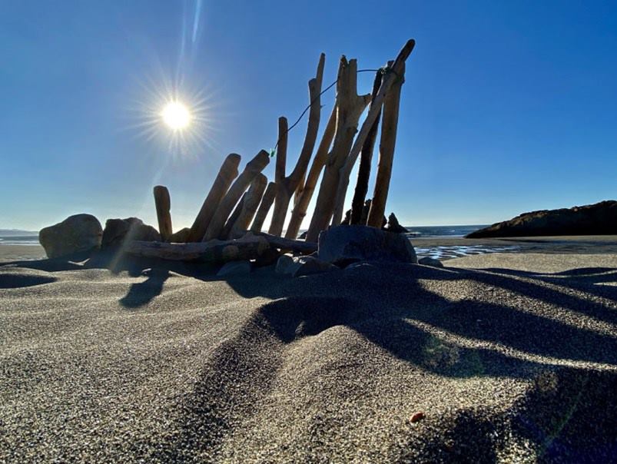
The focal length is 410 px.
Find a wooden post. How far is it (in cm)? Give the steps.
Pixel: (367, 127)
Endpoints: (332, 224), (412, 38)
Size in the image = √((412 − 332)² + (224 − 38)²) = 202 px
Physical size ≈ 77.2 cm
Depth = focal length × physical size / size in the image = 410 × 77.2 / 202 = 156.7 cm
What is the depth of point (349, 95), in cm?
184.9
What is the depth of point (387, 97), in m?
1.640
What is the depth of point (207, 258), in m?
1.640
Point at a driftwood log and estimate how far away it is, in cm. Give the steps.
Pixel: (218, 249)
Endpoints: (124, 250), (316, 246)
Size in the image = √((316 − 124)² + (250 − 246)²) = 192 px
Physical size ≈ 76.4 cm
Depth = focal length × physical size / size in the image = 410 × 76.4 / 192 = 163.1 cm
